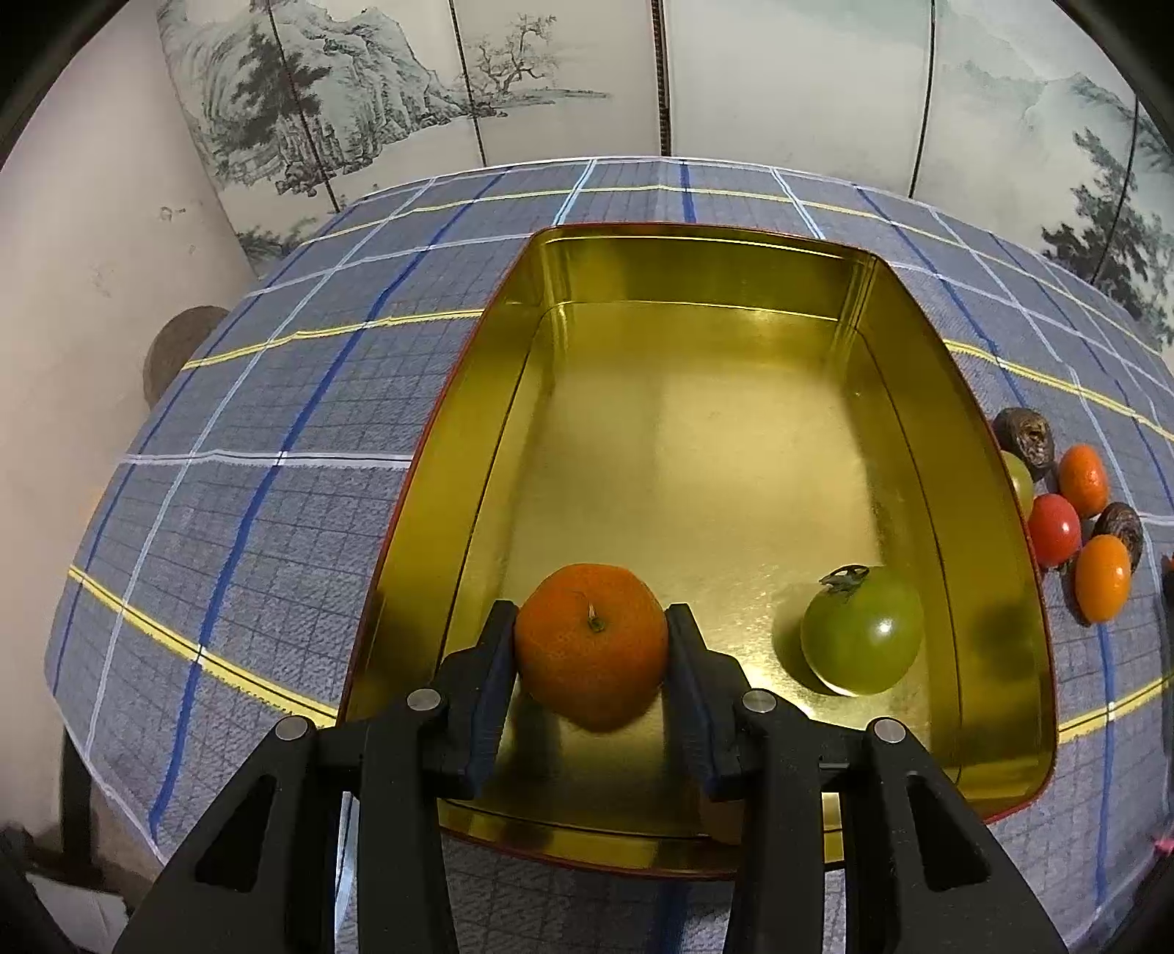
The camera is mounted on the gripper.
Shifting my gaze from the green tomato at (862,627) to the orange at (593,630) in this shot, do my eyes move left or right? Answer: left
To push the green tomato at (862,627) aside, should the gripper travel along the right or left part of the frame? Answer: right
